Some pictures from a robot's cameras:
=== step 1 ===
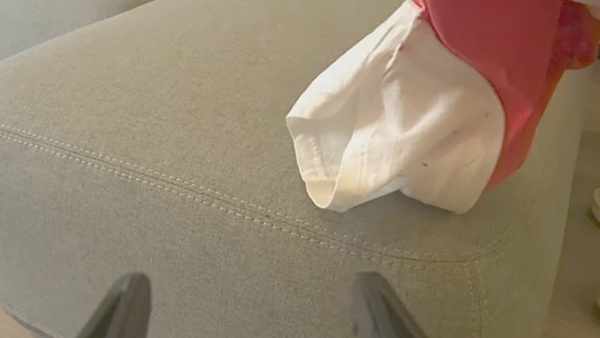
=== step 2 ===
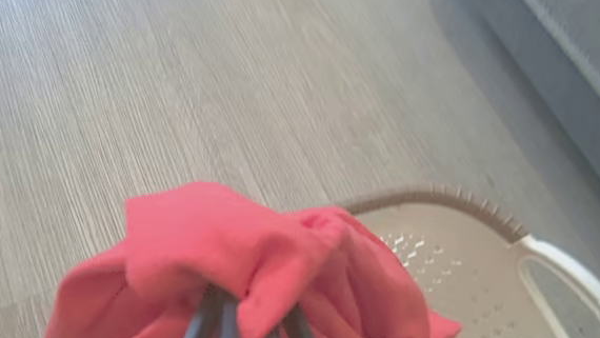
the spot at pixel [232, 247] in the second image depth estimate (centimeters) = 10
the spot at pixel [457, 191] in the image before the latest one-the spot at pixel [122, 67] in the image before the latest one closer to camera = spot at pixel [457, 191] in the image before the latest one
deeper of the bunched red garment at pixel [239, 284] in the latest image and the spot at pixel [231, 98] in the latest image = spot at pixel [231, 98] in the latest image
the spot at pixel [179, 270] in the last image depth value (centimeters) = 10
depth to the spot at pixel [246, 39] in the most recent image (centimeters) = 54
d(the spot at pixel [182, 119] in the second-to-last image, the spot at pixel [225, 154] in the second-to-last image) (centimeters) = 5
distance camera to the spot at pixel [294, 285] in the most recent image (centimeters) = 9
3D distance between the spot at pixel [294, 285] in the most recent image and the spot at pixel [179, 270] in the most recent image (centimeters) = 2
